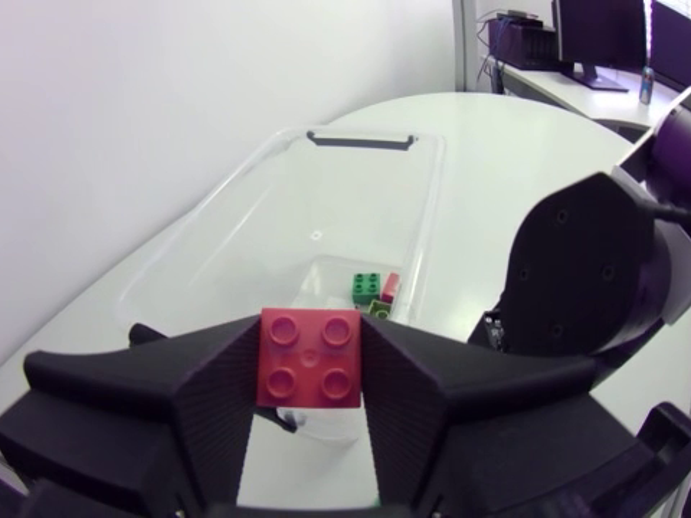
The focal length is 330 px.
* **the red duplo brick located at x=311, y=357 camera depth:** 96 millimeters
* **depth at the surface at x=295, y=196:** 380 millimeters
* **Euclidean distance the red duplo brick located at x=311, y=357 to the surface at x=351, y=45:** 889 millimeters
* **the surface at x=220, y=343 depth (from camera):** 68 millimeters
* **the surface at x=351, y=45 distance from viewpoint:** 747 millimeters
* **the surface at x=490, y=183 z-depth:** 526 millimeters
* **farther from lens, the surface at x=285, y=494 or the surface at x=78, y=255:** The surface at x=78, y=255
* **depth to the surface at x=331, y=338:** 99 millimeters
